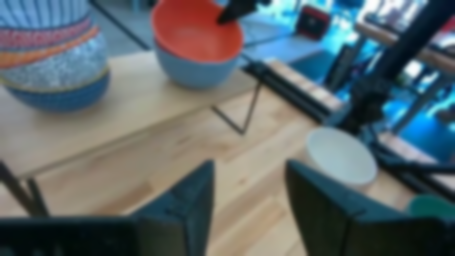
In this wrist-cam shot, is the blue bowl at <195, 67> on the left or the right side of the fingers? left
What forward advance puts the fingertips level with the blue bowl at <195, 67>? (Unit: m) 0.27 metres
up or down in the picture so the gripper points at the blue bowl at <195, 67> up
